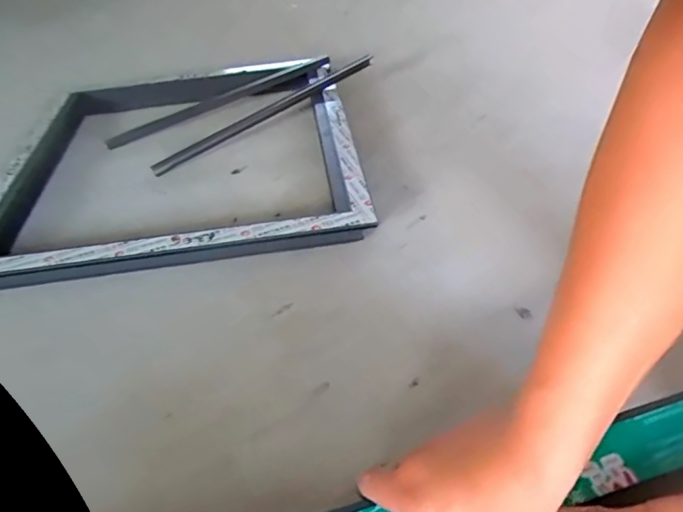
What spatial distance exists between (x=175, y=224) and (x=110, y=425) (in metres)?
0.50

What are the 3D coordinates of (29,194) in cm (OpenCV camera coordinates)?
(-59.4, -11.7, 97.9)

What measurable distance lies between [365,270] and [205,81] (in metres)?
0.82

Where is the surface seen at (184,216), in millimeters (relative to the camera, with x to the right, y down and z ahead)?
(-324, -82, 1062)

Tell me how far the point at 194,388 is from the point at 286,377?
12.0 centimetres

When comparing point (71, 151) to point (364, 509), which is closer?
point (364, 509)

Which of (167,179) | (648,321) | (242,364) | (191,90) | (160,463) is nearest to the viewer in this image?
(648,321)

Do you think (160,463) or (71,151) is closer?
(160,463)

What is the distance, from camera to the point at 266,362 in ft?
2.30

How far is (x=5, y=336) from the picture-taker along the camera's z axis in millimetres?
852

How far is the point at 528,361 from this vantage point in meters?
0.67

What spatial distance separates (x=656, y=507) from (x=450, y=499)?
11.1cm

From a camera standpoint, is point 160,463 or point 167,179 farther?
point 167,179

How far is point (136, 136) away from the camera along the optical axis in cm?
120.3

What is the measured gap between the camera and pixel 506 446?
0.895 ft

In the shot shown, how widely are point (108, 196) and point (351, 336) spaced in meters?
0.60

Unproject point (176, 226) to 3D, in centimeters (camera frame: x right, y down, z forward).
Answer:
(-33.8, -6.1, 105.6)

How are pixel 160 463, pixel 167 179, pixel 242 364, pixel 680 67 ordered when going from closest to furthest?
1. pixel 680 67
2. pixel 160 463
3. pixel 242 364
4. pixel 167 179

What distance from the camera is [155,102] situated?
1.37 metres

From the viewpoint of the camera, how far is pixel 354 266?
0.83 metres

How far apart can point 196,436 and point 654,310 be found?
0.53m

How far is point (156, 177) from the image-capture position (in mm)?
1087

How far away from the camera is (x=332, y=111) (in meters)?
1.14
